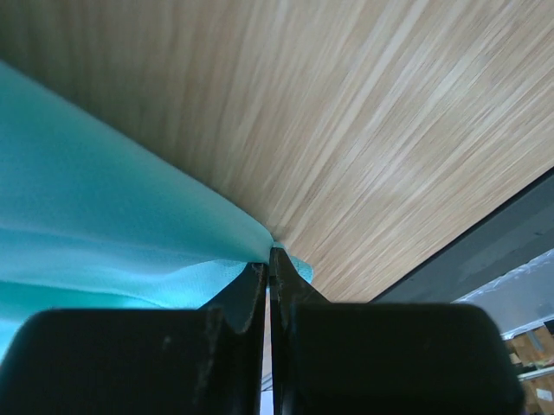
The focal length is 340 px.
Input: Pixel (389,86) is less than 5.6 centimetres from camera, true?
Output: no
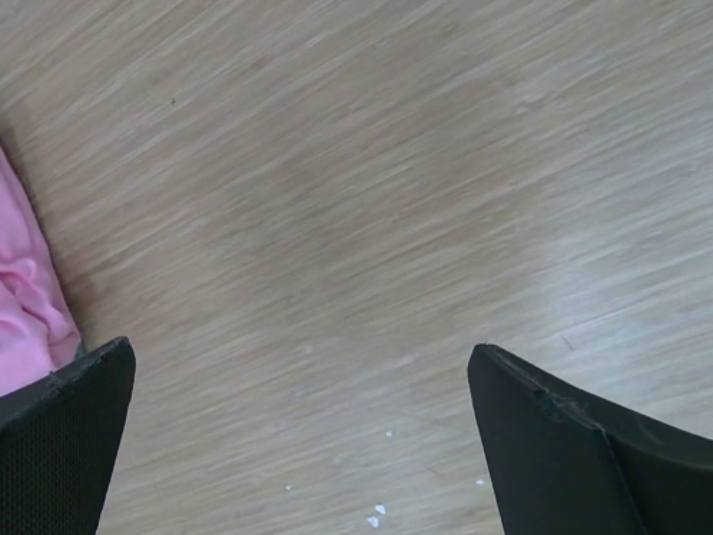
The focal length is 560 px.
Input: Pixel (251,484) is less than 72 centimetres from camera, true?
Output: yes
